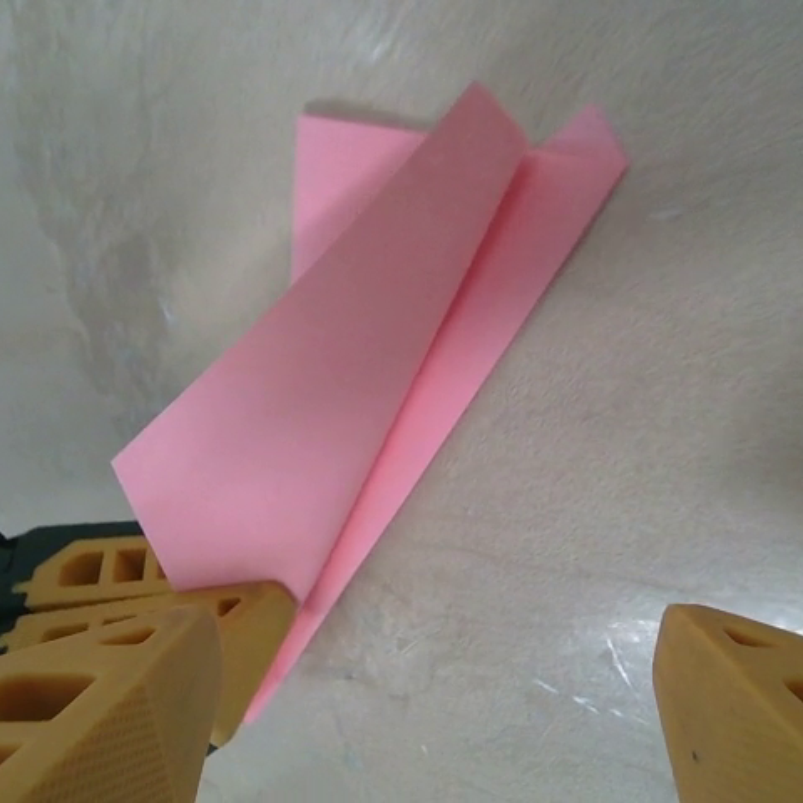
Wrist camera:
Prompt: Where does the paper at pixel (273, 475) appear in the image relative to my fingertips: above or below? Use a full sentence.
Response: In the image, the paper at pixel (273, 475) is above the fingertips.

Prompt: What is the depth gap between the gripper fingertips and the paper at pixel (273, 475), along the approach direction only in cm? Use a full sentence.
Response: The gripper's remaining advance to be level with the paper at pixel (273, 475) is 5.4cm.

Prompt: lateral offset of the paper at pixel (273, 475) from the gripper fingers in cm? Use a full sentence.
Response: Seen from the wrist camera, the paper at pixel (273, 475) is offset from the fingertips by 3.7cm left.

